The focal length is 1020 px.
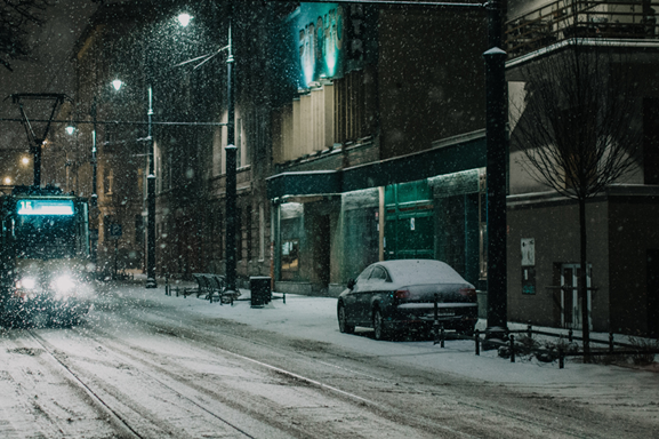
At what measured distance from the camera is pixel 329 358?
654 inches

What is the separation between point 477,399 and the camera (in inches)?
469

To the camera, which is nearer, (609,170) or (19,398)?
(19,398)

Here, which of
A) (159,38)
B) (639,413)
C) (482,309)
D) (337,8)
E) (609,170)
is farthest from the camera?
(159,38)

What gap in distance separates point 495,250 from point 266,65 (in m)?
28.4

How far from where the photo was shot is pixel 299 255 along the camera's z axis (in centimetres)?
3992

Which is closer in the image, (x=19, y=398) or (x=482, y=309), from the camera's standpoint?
(x=19, y=398)

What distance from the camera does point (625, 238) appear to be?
21.3m

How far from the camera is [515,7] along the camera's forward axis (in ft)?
82.9

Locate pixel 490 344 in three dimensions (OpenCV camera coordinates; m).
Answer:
(2.66, 2.07, 17.17)

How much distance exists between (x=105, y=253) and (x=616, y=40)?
2333 inches

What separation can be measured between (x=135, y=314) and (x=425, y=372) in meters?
15.1

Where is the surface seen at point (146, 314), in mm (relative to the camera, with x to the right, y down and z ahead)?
(-5063, 2642, 28278)

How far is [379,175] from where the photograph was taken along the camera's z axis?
3216cm

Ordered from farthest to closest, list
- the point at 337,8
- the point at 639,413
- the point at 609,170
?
the point at 337,8
the point at 609,170
the point at 639,413

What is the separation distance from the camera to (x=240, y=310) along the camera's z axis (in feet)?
102

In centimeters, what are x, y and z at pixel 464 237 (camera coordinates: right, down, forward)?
(359, 47, 2755)

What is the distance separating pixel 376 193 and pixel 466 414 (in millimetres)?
22986

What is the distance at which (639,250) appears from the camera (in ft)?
70.3

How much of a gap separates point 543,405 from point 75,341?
1108 cm

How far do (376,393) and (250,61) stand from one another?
35.1 meters

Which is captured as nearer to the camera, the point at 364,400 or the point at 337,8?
the point at 364,400

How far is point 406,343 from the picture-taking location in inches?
759
